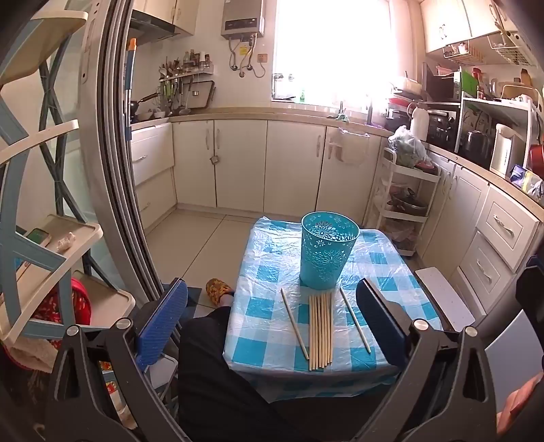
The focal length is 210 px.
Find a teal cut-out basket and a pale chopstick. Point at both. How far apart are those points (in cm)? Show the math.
Teal cut-out basket: pixel (327, 263), depth ≈ 43.3 cm
Pale chopstick: pixel (350, 309), depth ≈ 42.6 cm
Offset across the image ≈ 12.7 cm
Depth offset = 43.3 - 42.6 = 0.7 cm
Straight-line distance = sqrt(offset across the image^2 + depth offset^2) = sqrt(12.7^2 + 0.7^2) = 12.7 cm
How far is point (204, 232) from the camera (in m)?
1.411
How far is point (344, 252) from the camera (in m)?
0.420
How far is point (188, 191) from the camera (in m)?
1.548
